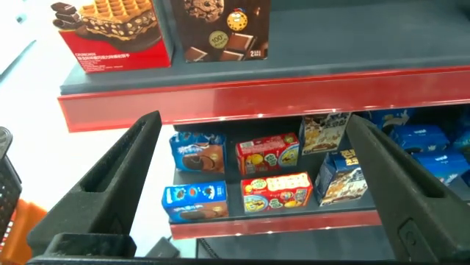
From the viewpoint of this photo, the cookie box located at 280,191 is 0.484 meters away.
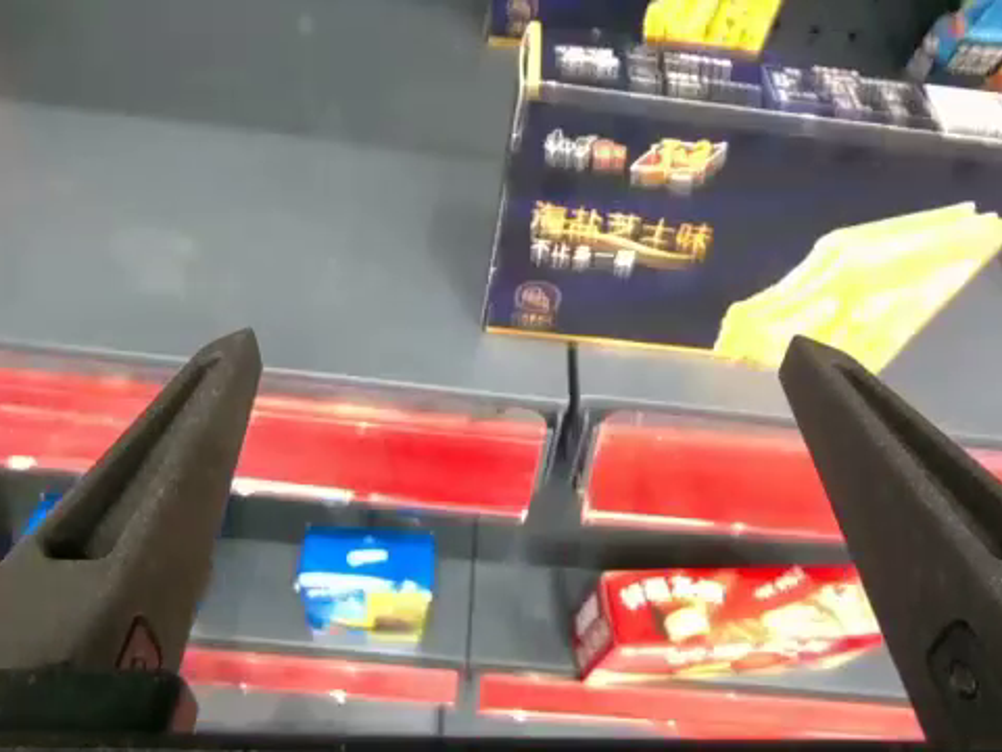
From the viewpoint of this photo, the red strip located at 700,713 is 0.620 meters away.
